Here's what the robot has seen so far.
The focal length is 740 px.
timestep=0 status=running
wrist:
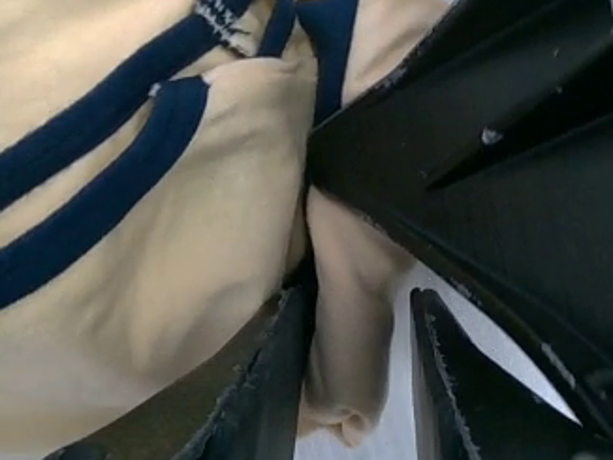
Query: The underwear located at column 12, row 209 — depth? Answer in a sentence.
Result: The depth is 13.2 centimeters.
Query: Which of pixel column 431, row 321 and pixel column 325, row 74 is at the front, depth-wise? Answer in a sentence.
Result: Pretty sure it's pixel column 431, row 321.
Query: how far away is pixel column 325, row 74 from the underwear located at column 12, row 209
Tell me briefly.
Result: About 6.3 centimeters.
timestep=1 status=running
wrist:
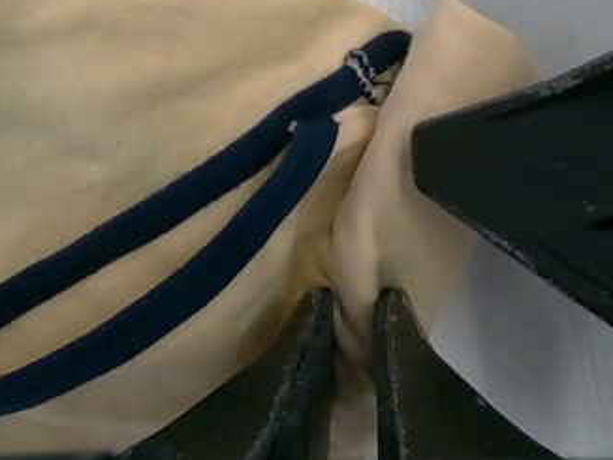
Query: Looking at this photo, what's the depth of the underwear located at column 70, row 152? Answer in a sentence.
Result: It's about 14.2 centimeters away.
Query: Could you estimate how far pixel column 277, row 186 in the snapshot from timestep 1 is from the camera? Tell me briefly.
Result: Roughly 15.3 centimeters.
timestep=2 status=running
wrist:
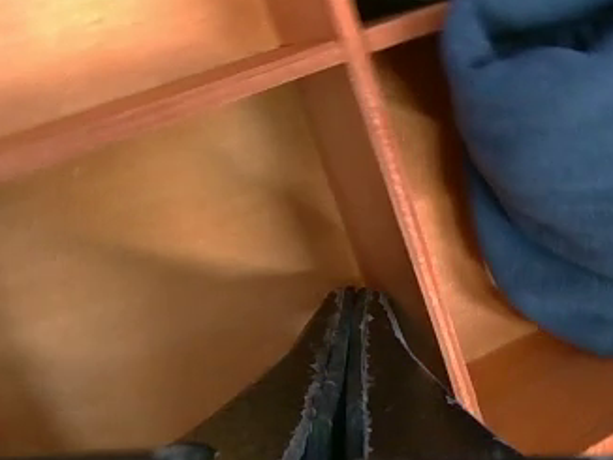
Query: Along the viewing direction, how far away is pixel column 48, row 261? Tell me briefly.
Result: About 13.7 centimeters from the camera.
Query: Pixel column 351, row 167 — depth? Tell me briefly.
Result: 12.8 centimeters from the camera.
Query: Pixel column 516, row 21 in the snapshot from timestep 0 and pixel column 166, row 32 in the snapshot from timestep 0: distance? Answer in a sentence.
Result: The distance is about 6.4 centimeters.
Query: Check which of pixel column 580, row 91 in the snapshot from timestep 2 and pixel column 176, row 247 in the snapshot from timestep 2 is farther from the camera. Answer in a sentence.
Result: Pixel column 176, row 247 in the snapshot from timestep 2 is more distant.
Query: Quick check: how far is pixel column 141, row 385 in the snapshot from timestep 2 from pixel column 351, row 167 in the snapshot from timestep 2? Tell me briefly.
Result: Estimated: 5.8 centimeters.
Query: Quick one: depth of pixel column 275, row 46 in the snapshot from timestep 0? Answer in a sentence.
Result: Its depth is about 14.5 centimeters.
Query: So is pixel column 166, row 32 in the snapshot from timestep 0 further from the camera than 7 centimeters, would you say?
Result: yes
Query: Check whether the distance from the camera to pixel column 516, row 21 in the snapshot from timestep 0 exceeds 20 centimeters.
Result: no
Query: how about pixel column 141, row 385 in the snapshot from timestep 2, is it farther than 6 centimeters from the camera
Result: yes
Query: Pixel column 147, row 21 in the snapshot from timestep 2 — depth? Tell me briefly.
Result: 13.2 centimeters or so.
